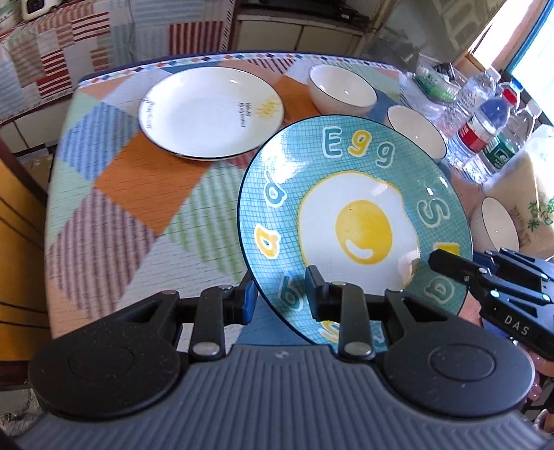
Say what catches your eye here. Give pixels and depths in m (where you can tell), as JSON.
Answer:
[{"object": "teal egg plate", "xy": [353, 214], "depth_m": 0.196}, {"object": "sack", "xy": [526, 194]}, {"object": "white sun plate", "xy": [211, 111], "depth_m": 0.364}, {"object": "table", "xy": [145, 179], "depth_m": 0.291}]

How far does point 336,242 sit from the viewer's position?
18.4 cm

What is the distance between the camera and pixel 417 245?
194 millimetres

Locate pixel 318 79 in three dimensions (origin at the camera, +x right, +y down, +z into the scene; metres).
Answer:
(0.064, -0.231, 0.398)

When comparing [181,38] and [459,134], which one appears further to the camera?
[181,38]

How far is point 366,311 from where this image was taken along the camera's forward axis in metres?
0.081

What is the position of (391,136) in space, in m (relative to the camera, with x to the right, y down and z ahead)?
(0.099, -0.069, 0.209)

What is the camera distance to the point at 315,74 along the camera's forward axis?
394 millimetres

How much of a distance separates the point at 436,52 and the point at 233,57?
95.74 inches

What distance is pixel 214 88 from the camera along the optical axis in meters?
0.377

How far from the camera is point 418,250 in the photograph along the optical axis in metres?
0.193

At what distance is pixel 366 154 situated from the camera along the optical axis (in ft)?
0.693

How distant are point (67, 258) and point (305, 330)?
27.5 cm

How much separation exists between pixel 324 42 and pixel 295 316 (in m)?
1.528

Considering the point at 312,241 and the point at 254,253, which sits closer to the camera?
the point at 254,253

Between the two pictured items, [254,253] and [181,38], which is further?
[181,38]

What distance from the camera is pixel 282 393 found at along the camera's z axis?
0.046m

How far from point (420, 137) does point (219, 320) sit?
18.09 inches
